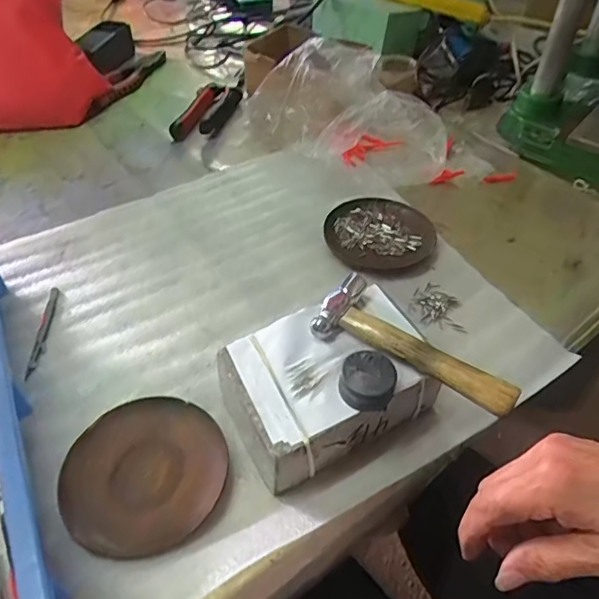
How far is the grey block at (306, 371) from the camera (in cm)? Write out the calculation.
Edge pixels: (236, 427), (421, 335)
True size across the view ≈ 15.9 cm
Size in the image = √((421 - 236)² + (427 - 335)²) = 207 px
Focal length ≈ 520 px
Depth = focal length · true size / size in the image = 520 · 15.9 / 207 = 39.9 cm
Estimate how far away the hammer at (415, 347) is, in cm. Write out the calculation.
Edge pixels: (328, 294), (500, 416)
True size across the view ≈ 15.2 cm
Size in the image = √((500 - 328)² + (416 - 294)²) = 211 px
Depth = focal length · true size / size in the image = 520 · 15.2 / 211 = 37.5 cm
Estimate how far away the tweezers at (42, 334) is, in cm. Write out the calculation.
Edge pixels: (56, 287), (27, 380)
True size across the view ≈ 8.9 cm
Size in the image = √((56 - 27)² + (380 - 287)²) = 97 px
Depth = focal length · true size / size in the image = 520 · 8.9 / 97 = 47.7 cm
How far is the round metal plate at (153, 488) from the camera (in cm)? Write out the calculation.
Edge pixels: (59, 477), (227, 477)
True size across the view ≈ 12.1 cm
Size in the image = 227 - 59 = 168 px
Depth = focal length · true size / size in the image = 520 · 12.1 / 168 = 37.5 cm
